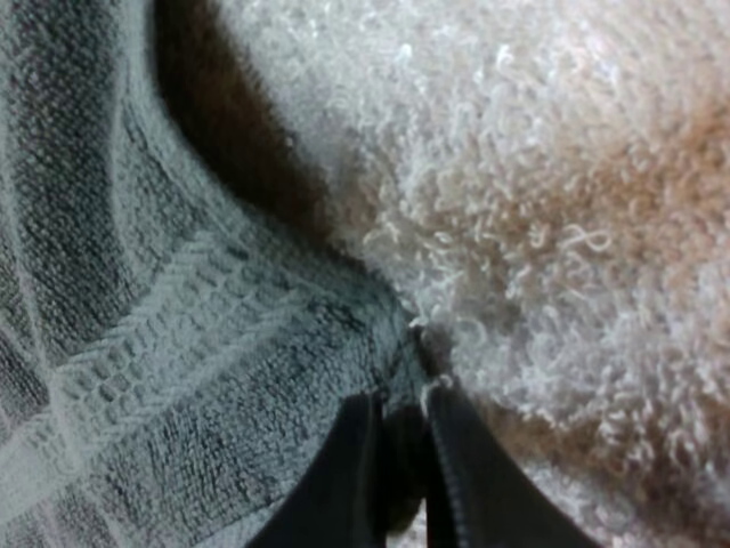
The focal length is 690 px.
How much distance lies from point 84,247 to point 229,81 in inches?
2.29

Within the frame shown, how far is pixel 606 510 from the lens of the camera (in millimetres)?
119

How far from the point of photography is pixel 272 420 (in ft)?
0.476

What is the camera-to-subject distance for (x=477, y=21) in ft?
0.331

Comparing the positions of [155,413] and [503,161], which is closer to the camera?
[503,161]

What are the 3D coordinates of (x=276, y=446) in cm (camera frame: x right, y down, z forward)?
(-2.0, 3.4, 14.8)

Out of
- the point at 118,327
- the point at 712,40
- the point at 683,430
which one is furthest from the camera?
the point at 118,327

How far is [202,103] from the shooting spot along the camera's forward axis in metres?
0.127

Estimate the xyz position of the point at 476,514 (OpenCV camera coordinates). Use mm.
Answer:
(10, 22, 67)

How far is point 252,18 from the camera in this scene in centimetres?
12.3

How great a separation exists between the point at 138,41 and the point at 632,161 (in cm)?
9.0

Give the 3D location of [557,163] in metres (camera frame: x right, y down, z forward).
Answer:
(0.027, -0.018, 0.101)

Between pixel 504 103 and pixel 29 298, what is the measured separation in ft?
0.423

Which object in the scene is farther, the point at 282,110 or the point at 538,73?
the point at 282,110

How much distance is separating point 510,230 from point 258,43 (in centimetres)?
5.6

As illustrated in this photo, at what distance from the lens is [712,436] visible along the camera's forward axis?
0.339 feet

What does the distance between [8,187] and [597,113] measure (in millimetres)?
131

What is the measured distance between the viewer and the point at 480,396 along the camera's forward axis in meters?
0.121

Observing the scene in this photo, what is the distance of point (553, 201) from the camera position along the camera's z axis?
0.104 metres

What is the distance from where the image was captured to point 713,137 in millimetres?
89

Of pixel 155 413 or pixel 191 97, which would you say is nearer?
pixel 191 97

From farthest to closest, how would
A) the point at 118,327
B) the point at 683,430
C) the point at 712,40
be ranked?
the point at 118,327 → the point at 683,430 → the point at 712,40

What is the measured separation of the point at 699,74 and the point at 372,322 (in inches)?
2.47
